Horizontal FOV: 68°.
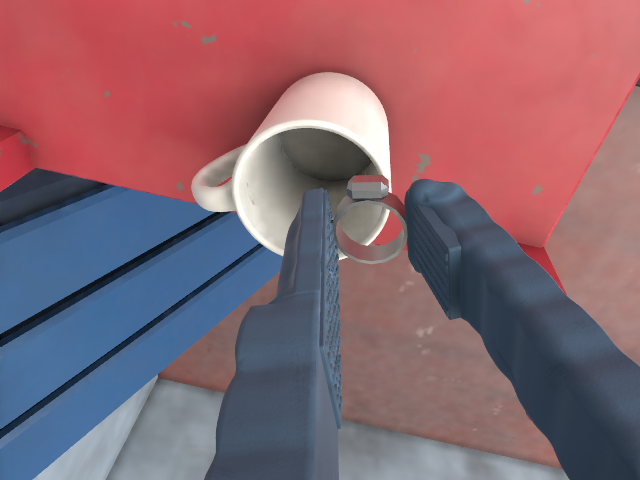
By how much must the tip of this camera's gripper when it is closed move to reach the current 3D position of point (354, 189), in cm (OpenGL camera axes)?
(0.7, 1.2, 2.1)

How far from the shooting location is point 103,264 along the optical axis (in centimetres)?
63.0

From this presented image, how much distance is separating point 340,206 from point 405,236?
29 millimetres

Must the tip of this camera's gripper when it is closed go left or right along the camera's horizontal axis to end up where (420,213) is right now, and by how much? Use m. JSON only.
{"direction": "right", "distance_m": 0.030}

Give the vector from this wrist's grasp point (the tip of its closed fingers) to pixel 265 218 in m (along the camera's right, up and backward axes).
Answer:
(-0.036, 0.005, -0.058)

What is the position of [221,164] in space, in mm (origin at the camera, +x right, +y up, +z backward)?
(-60, 46, -288)

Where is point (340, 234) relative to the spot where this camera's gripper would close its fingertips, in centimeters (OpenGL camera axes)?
(0.3, -0.5, 0.2)

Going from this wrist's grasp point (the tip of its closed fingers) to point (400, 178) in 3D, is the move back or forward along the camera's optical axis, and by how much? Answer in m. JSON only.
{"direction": "forward", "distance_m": 0.121}

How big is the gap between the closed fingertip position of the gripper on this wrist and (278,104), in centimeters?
9.1

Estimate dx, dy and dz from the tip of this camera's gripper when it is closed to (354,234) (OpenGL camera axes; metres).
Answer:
(0.013, -0.004, -0.053)

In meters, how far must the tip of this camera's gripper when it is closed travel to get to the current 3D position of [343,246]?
0.012

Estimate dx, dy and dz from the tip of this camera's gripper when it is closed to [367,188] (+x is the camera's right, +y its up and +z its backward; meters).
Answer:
(0.012, 0.012, 0.022)

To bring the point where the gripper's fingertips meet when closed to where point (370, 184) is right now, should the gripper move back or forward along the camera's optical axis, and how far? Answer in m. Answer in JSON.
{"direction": "back", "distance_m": 0.022}

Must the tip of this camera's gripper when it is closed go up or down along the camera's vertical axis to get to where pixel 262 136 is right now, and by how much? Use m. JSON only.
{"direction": "up", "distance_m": 0.040}

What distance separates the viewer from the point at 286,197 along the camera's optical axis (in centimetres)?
29.1

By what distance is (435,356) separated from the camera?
1.597 metres

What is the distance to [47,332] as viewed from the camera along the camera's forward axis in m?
0.595

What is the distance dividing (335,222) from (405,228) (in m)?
0.028

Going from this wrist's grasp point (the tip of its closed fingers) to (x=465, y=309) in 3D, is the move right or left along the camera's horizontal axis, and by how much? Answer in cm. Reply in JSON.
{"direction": "right", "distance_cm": 4.3}

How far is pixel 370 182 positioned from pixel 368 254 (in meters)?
0.036
